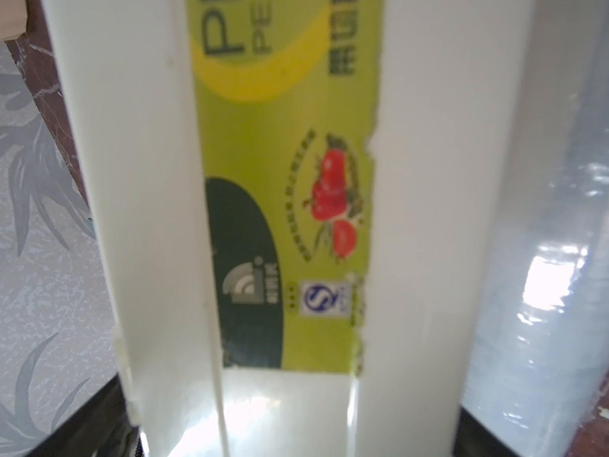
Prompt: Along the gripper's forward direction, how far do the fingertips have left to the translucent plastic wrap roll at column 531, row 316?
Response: 2.3 centimeters

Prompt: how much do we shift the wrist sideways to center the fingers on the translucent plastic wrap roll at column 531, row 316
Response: 10.6 centimeters to the right

